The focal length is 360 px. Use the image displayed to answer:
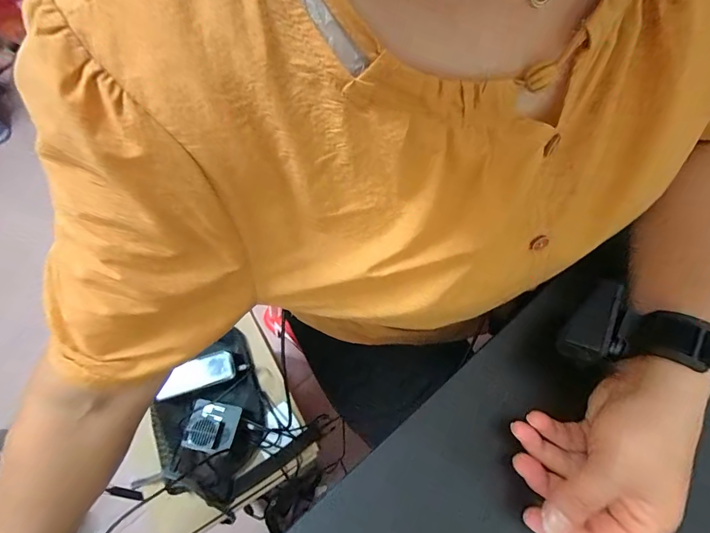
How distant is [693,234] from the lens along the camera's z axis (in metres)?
0.279

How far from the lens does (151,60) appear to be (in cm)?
14.6

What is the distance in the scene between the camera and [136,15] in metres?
0.142

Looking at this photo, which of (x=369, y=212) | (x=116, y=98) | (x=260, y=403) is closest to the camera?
(x=116, y=98)

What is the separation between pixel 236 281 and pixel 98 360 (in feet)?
0.354

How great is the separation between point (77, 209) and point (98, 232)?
0.046ft

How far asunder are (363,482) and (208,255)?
0.203 m

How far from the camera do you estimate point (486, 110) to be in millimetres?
180

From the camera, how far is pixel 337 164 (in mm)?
191

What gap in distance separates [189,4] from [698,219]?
0.365 meters

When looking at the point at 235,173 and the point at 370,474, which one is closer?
the point at 235,173

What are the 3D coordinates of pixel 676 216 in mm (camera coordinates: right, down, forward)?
(256, -40, 289)

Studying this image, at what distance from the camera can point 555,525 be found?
238 millimetres

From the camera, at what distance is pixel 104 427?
30.0cm

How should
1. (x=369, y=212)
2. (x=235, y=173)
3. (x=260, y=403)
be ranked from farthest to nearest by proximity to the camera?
(x=260, y=403)
(x=369, y=212)
(x=235, y=173)

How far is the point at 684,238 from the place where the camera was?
28.2 cm

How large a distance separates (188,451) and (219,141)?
0.566m

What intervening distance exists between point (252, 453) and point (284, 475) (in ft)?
0.209

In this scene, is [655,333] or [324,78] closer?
[324,78]

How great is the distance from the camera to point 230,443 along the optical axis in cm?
55.9

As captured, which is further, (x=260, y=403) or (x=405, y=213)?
(x=260, y=403)

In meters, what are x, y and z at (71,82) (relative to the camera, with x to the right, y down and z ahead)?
(-0.108, -0.070, 0.139)

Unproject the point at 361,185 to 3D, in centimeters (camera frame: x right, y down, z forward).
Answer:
(0.4, -4.5, 20.2)
